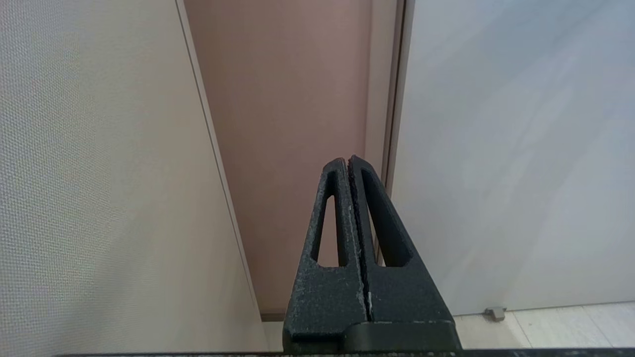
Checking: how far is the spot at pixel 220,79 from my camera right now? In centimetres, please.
The camera is 52.3 centimetres from the spot at pixel 220,79.

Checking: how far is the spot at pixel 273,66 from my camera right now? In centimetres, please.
The camera is 51.1 centimetres from the spot at pixel 273,66.

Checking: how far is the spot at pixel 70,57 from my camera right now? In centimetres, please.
The camera is 20.1 centimetres from the spot at pixel 70,57.

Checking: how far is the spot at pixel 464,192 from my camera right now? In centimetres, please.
The camera is 60.9 centimetres from the spot at pixel 464,192.

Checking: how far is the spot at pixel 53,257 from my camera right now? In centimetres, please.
The camera is 18.3 centimetres from the spot at pixel 53,257.

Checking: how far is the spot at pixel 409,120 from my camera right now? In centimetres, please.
The camera is 52.6 centimetres from the spot at pixel 409,120.

